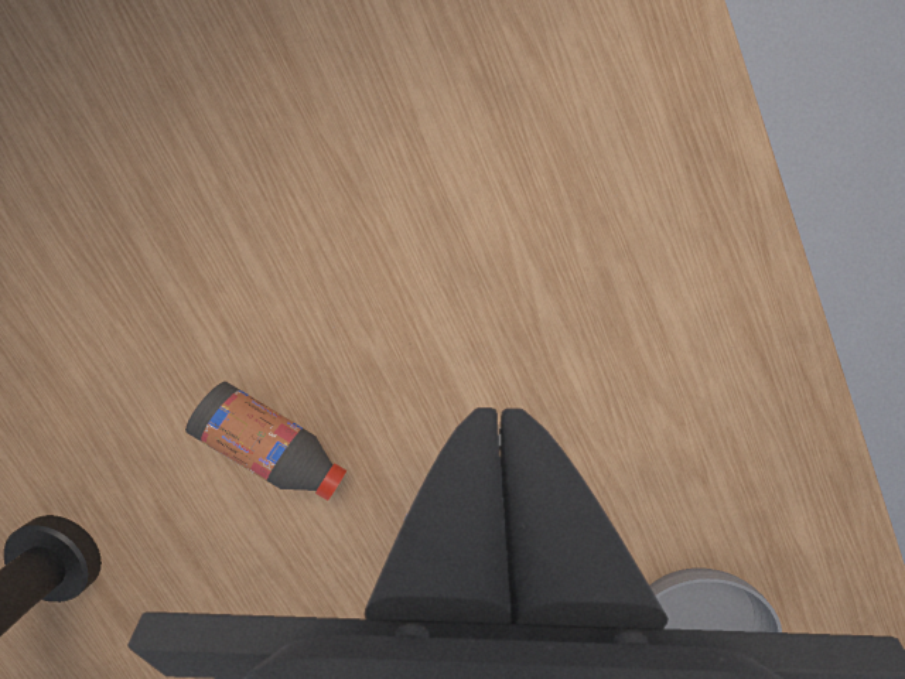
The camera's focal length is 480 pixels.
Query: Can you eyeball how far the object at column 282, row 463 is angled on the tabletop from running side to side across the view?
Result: 32 deg
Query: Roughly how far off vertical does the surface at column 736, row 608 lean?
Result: 90 deg
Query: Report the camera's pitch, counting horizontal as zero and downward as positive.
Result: 75 deg
